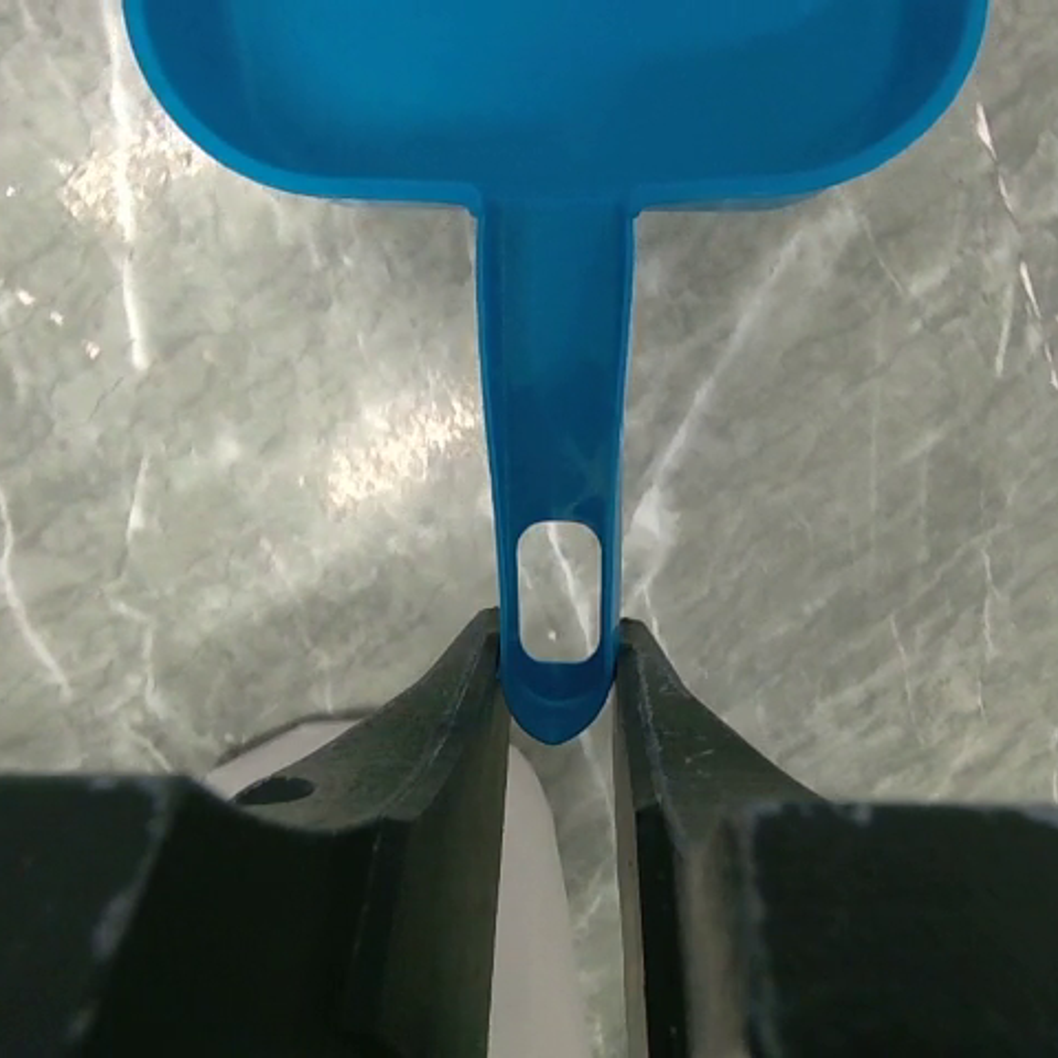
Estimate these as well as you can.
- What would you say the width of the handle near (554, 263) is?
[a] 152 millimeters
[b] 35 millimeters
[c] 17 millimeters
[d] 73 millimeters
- c
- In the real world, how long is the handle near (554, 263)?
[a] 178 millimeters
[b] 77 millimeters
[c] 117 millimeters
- b
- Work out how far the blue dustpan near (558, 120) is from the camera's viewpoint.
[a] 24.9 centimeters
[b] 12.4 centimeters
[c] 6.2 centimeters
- b
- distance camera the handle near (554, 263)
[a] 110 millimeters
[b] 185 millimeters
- a
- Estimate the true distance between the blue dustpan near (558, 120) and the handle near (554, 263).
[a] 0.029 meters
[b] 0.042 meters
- a
